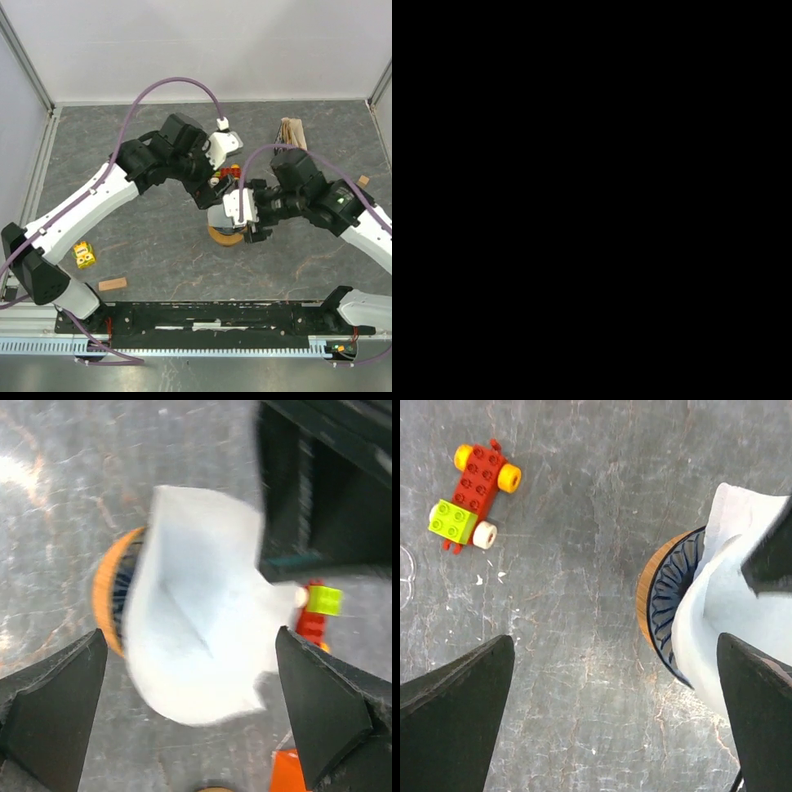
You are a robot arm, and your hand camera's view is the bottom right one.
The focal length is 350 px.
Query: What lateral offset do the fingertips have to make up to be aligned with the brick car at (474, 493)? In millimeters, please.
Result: Left by 139 mm
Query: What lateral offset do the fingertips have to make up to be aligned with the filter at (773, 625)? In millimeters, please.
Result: Right by 75 mm
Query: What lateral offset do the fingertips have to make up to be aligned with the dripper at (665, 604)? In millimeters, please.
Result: Right by 28 mm
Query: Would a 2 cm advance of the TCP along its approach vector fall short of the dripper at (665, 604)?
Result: Yes
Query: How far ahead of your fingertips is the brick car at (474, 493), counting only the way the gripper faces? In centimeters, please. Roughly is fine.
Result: 22 cm
